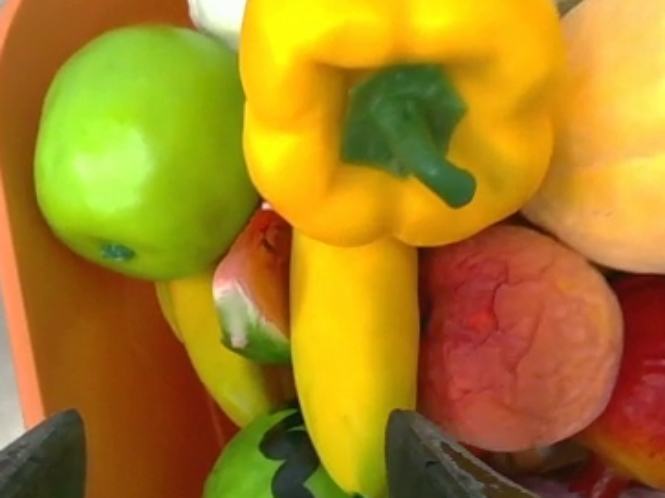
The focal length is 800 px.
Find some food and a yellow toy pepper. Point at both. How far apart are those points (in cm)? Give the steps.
Food: at (145, 198), depth ≈ 23.5 cm
Yellow toy pepper: at (400, 33), depth ≈ 15.3 cm
Gap across the image ≈ 6.4 cm
Depth gap = 23.5 − 15.3 = 8.2 cm
Straight-line distance = √(gap across the image² + depth gap²) = √(6.4² + 8.2²) = 10.4 cm
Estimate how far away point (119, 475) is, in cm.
24.5
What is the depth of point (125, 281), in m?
0.296
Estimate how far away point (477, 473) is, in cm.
11.0
